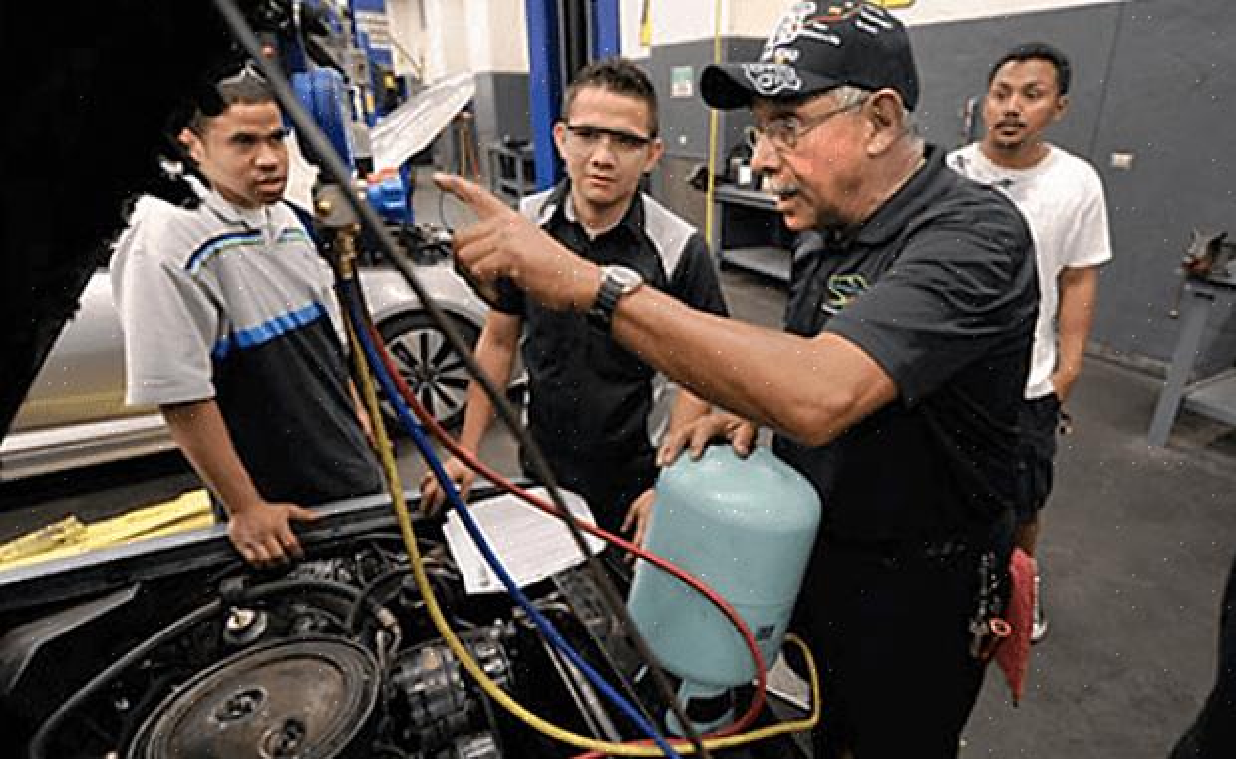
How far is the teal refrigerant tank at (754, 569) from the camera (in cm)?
82.7
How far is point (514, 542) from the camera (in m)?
1.044
